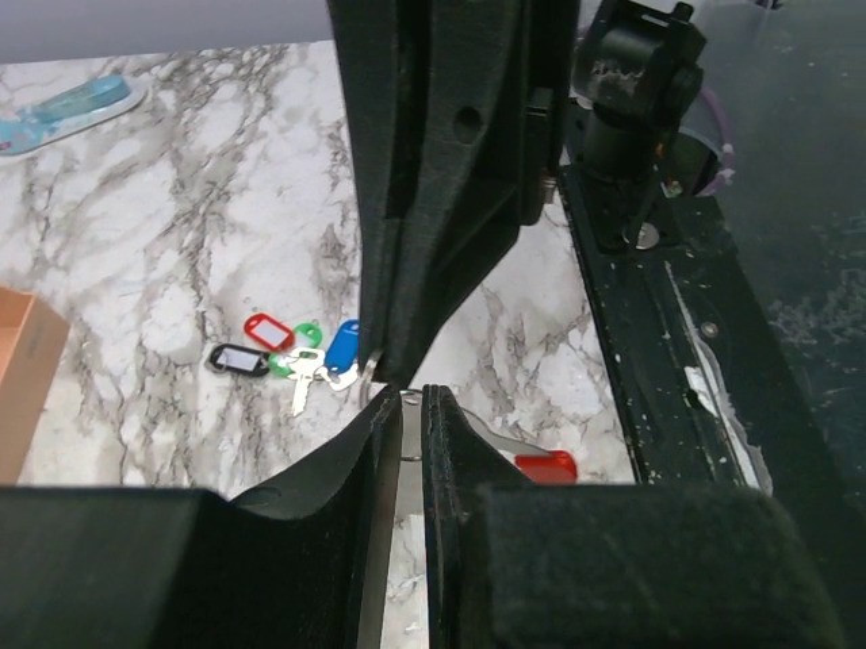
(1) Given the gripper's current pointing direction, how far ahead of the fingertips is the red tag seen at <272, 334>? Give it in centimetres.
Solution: Roughly 17.7 cm ahead of the tips.
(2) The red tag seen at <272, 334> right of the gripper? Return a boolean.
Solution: False
